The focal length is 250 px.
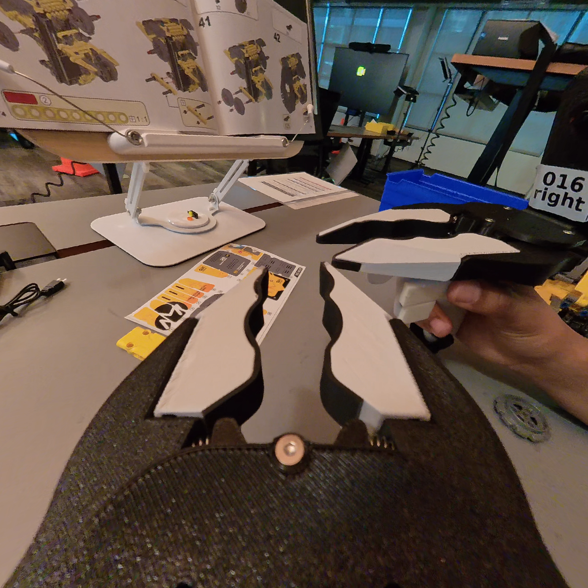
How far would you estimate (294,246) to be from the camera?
407 mm

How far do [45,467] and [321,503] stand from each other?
0.192 m

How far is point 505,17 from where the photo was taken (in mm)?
4416

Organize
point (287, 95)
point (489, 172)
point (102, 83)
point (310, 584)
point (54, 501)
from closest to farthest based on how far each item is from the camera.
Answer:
point (310, 584), point (54, 501), point (102, 83), point (287, 95), point (489, 172)

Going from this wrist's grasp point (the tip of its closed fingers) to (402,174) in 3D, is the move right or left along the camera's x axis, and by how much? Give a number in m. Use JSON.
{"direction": "right", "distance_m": 0.241}

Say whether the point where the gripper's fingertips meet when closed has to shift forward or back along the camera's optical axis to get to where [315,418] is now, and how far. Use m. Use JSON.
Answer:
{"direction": "forward", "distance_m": 0.041}

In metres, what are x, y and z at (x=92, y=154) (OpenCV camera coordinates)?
(-0.174, -0.120, 0.212)

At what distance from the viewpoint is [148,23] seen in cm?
21.2

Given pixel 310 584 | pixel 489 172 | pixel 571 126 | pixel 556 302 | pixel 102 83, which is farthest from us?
pixel 489 172

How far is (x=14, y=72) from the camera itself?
0.529 ft

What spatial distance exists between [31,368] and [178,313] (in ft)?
0.361

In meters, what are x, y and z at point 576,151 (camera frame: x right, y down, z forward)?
(0.165, -0.083, 0.144)

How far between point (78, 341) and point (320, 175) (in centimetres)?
263.4

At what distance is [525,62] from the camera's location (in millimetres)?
1095

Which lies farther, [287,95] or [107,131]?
[287,95]

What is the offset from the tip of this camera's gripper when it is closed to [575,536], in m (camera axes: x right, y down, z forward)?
(0.183, 0.173, 0.008)

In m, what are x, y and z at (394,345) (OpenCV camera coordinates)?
(0.034, 0.017, 0.083)

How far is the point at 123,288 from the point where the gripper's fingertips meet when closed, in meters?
0.219

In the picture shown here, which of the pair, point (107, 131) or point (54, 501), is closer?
point (54, 501)

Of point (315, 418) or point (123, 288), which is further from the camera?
point (123, 288)

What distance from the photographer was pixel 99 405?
0.575 feet

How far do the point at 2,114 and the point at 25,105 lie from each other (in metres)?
0.015

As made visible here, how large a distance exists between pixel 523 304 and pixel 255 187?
1.909ft

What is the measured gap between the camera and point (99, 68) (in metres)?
0.197

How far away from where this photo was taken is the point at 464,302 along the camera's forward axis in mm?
151

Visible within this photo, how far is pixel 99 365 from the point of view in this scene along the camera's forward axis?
19.7 centimetres

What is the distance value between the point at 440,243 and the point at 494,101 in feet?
8.039
